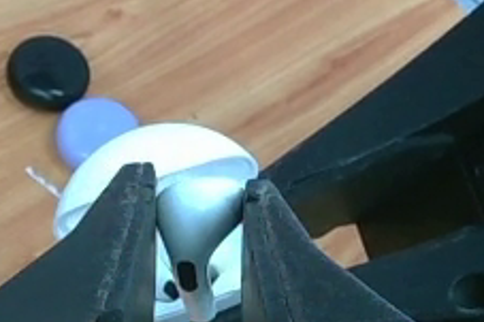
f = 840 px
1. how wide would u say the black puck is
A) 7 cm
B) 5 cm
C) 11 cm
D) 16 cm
B
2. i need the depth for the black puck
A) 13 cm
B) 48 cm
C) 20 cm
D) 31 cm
B
